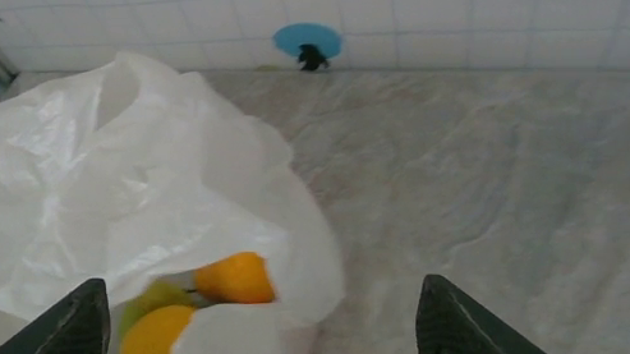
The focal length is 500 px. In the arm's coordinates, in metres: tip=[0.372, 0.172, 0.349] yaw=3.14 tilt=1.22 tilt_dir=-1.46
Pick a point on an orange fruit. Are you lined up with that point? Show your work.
Orange fruit: pixel (234, 276)
Going straight down, the gripper lands: below the image
Offset right in the image ≈ -0.112 m
Offset up in the image ≈ 0.145 m
Image right, in the arm's axes = (cos(yaw), sin(yaw)) = (cos(3.14), sin(3.14)) = (-1.000, 0.002)
Image up, in the arm's axes = (-sin(yaw), cos(yaw)) = (-0.002, -1.000)
Move = offset right * image right + offset up * image up = -0.112 * (-1.000, 0.002) + 0.145 * (-0.002, -1.000) = (0.112, -0.145) m
Target = tip + move = (0.372, 0.172) + (0.112, -0.145) = (0.484, 0.027) m
Distance to move = sqrt(0.112^2 + (-0.145)^2) = 0.183 m
Lined up (within 0.02 m)? 0.183 >= 0.02, so no
